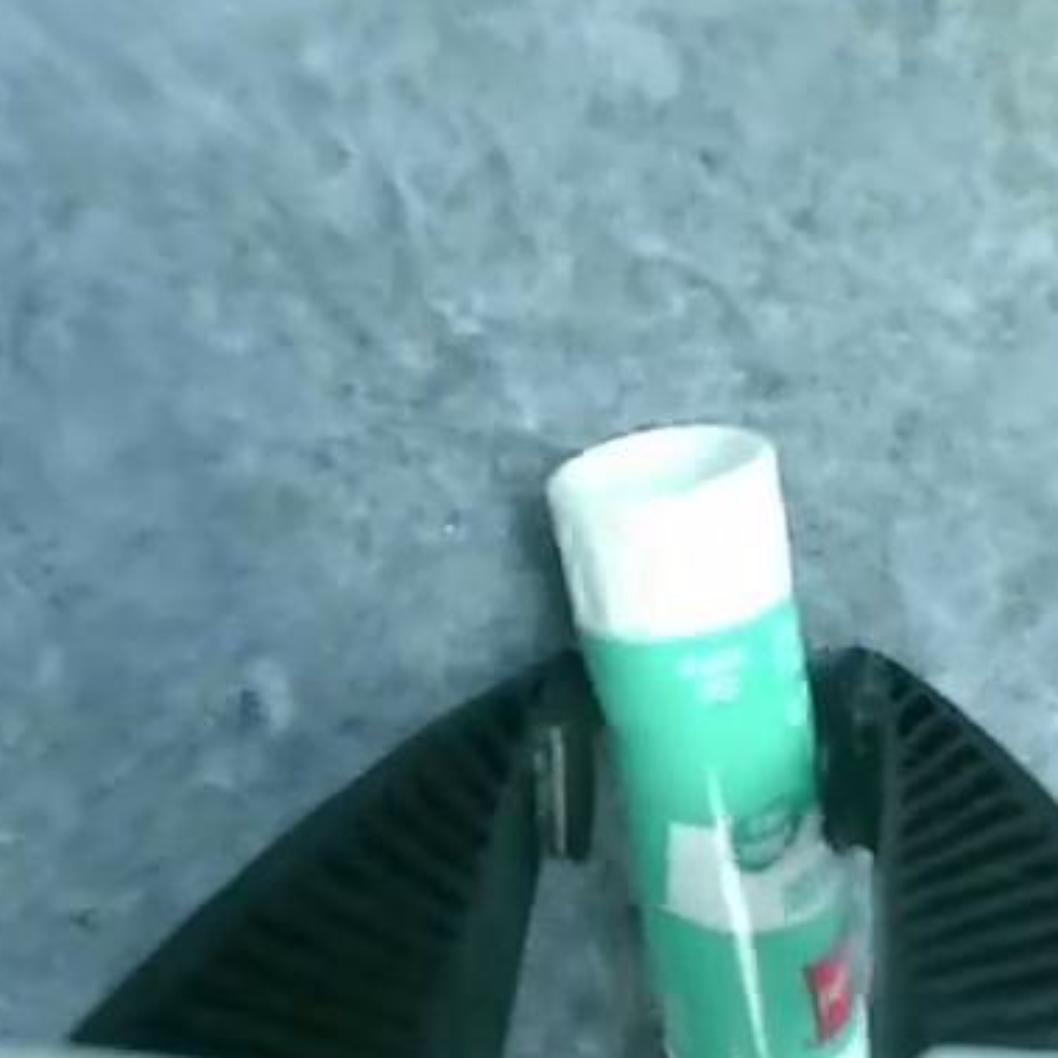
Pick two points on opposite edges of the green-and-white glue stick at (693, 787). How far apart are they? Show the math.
Actual size ≈ 1.7 cm
Edge pixels: (623, 799), (813, 768)
Apparent size = √((813 - 623)² + (799 - 768)²) = 193 px
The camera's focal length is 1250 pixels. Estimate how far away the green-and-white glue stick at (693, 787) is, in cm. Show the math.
Depth = focal length × actual size / apparent size = 1250 × 1.7 / 193 = 11.0 cm
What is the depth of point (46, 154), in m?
0.11
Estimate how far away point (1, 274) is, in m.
0.11
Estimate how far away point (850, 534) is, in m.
0.12
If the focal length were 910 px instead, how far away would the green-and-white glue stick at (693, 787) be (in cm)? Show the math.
Depth = focal length × actual size / apparent size = 910 × 1.7 / 193 = 8.0 cm
